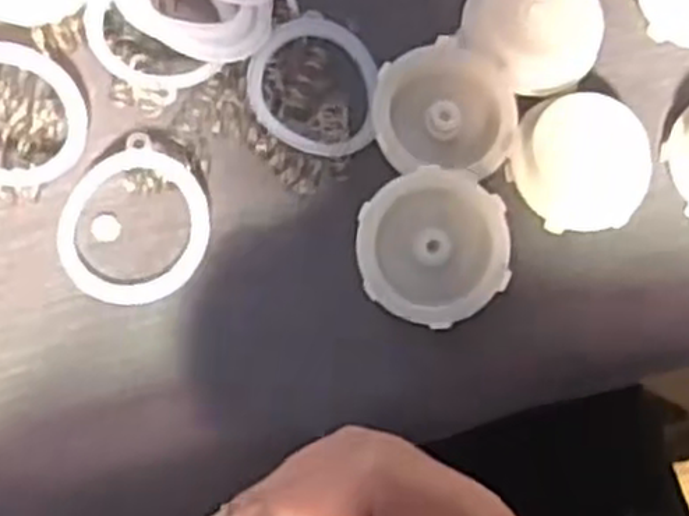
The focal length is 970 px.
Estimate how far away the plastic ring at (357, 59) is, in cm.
36.3
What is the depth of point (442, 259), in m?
0.346
